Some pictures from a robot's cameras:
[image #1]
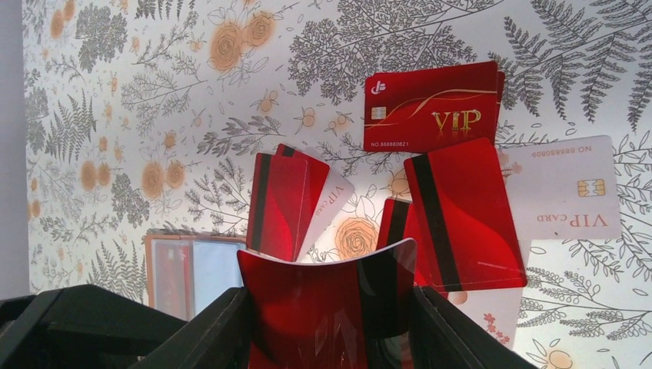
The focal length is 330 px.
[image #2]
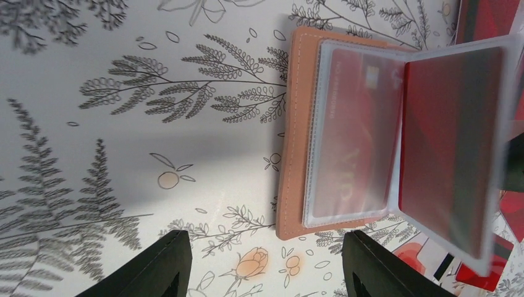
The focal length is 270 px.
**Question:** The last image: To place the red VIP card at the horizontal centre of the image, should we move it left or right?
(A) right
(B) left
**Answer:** (B)

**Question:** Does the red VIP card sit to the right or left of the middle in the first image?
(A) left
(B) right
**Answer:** (B)

